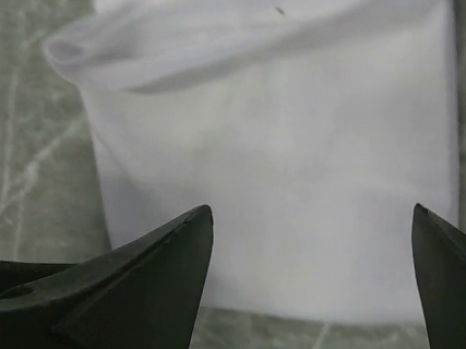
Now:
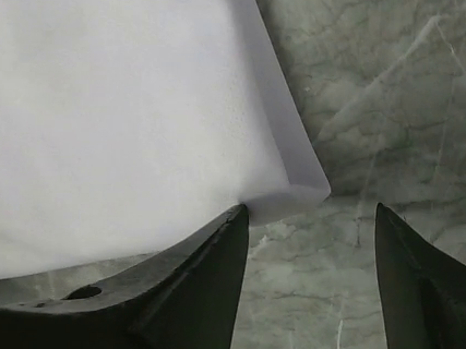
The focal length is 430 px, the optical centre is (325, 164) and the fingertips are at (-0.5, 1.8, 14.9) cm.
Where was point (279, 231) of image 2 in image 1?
[408, 332]
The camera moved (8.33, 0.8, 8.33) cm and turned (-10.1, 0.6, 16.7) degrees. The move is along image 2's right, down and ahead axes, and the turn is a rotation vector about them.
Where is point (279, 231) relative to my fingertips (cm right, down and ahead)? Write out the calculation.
In image 1: (408, 332)
Lens distortion: small
Without the rotation = (408, 332) rotated by (10.1, -0.6, -16.7) degrees = (432, 222)
Disparity in x = 432 - 279 = 153 px
Pixels from centre = 432 - 325 = 107 px
Depth = (focal length * move right - pixels from centre * move ahead) / disparity = (430 * 8.33 - 107 * 8.33) / 153 = (3581.9 - 891.31) / 153 = 2690.59 / 153 = 17.6 cm
Right of the camera = (x - centre x) * depth / focal length = (279 - 325) * 17.6 / 430 = -1.9 cm
Down from the camera = (y - centre y) * depth / focal length = (231 - 164) * 17.6 / 430 = 2.7 cm
From the fingertips = (right, down, depth) - fingertips = (-1.9, 2.7, 17.6) - (-0.5, 1.8, 14.9) = (-1.4, 0.9, 2.7) cm
Between the fingers? no
